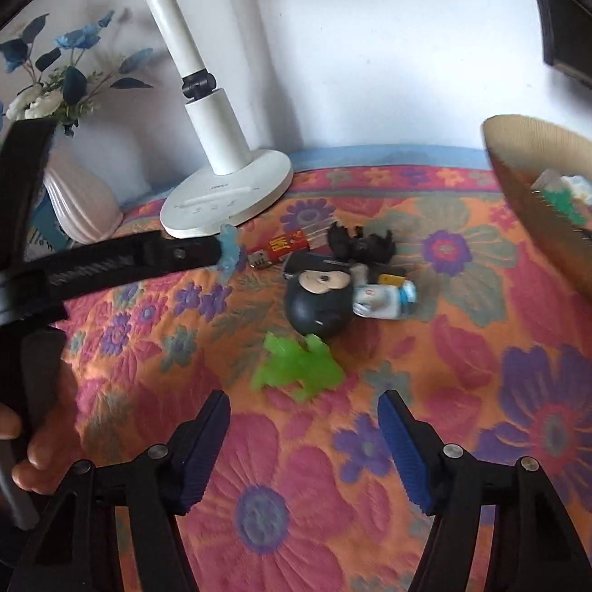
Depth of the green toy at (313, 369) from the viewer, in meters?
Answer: 0.136 meters.
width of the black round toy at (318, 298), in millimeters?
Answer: 34 millimeters.
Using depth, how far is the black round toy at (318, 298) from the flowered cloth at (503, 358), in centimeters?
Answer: 11.1 centimeters.
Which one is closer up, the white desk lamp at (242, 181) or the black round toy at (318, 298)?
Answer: The black round toy.
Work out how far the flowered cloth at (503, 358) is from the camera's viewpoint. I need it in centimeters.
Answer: 12.8 centimeters.
